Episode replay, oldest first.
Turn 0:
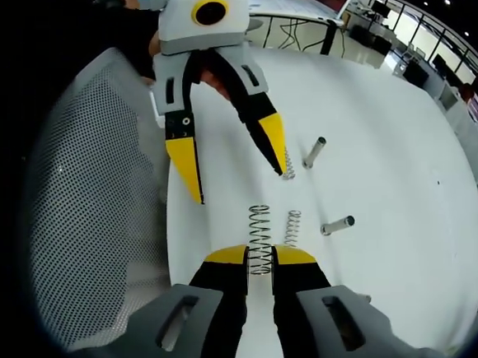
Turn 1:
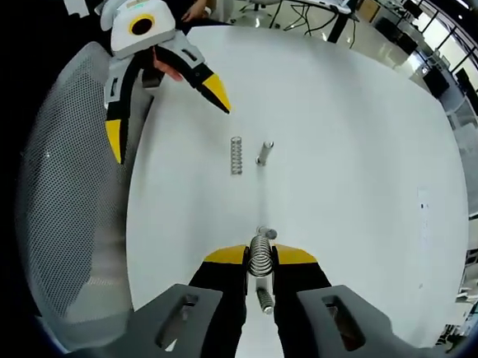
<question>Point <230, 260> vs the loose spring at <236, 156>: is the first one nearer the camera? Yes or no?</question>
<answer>Yes</answer>
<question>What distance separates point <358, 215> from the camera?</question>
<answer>Roughly 226 millimetres</answer>
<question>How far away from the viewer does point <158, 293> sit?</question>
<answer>Roughly 192 millimetres</answer>
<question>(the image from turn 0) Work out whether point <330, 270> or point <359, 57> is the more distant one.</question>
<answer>Point <359, 57></answer>
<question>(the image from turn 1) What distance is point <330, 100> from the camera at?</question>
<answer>Roughly 283 millimetres</answer>
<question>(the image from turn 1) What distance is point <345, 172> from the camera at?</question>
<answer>Roughly 244 millimetres</answer>
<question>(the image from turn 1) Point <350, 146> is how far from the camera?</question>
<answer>Roughly 257 millimetres</answer>
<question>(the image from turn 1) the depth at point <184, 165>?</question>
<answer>Roughly 241 millimetres</answer>
